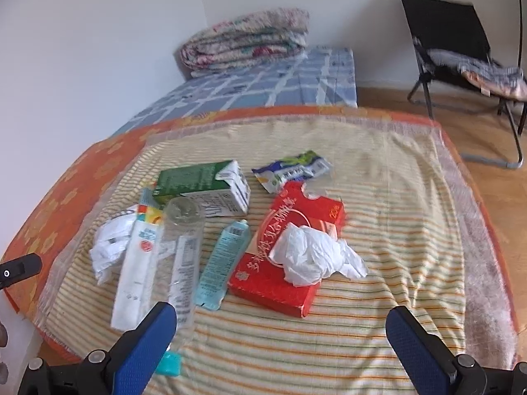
What should the robot do to move the red box at pixel (x=257, y=279) to where the tissue at pixel (x=310, y=255) is? Give the distances along the camera's left/right, up/down and forward/back.
A) 4.5 cm to the left, then 2.4 cm up, then 2.6 cm back B) 4.5 cm to the right, then 2.4 cm down, then 2.6 cm back C) 4.5 cm to the right, then 2.4 cm up, then 2.6 cm back D) 4.5 cm to the left, then 2.4 cm down, then 2.6 cm back
-> C
Does the tissue have a width larger than 6.3 cm?
A) No B) Yes
-> A
